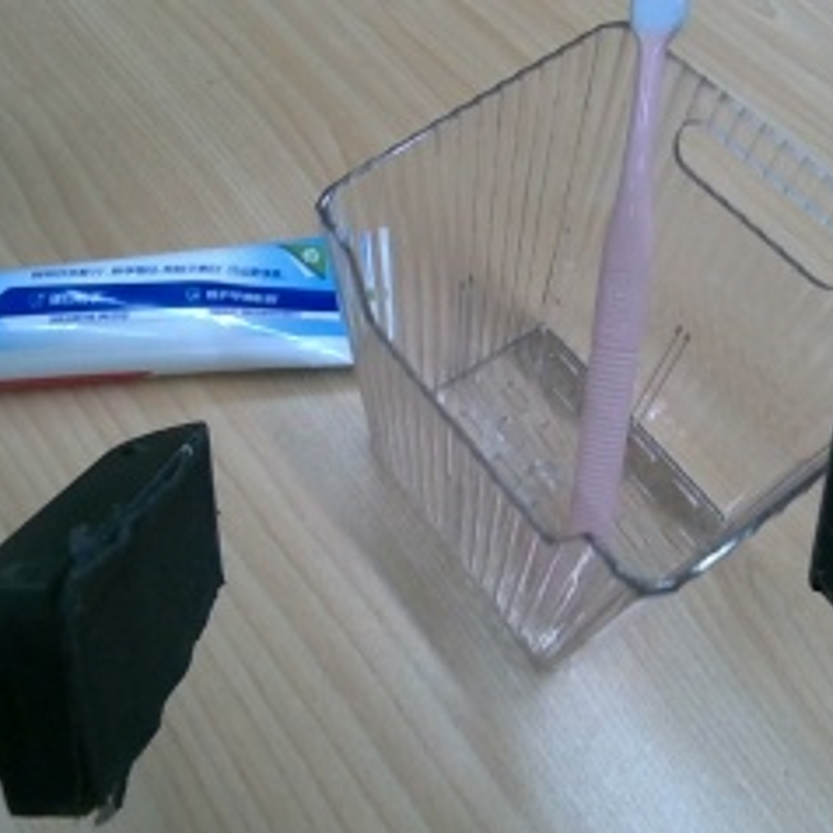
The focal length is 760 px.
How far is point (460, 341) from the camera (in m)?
0.248
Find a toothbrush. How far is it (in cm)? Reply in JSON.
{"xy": [614, 365], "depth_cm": 19.6}
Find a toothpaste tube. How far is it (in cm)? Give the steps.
Pixel: (208, 309)
Edges: (23, 270), (31, 381)
Size in pixels = √((31 − 23)² + (381 − 270)²) = 111 px
Physical size ≈ 3.6 cm
Distance = focal length × physical size ÷ size in pixels = 760 × 3.6 ÷ 111 = 24.6 cm
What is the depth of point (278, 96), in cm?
33.4
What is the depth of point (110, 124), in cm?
32.2
